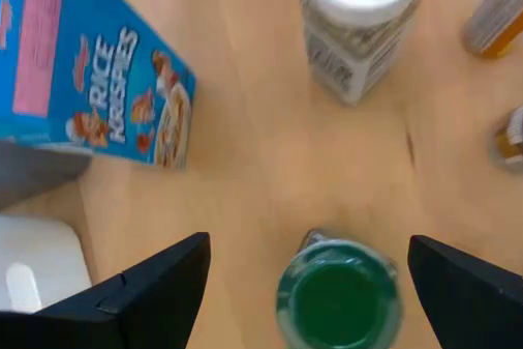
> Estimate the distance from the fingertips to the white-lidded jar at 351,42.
0.094 m
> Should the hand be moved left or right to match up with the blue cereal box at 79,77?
left
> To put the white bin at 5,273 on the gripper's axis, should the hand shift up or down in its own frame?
down
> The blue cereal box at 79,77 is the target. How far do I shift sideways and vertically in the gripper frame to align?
left 0.091 m / up 0.052 m
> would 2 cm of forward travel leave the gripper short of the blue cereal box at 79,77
yes
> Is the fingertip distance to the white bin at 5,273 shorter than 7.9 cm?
no
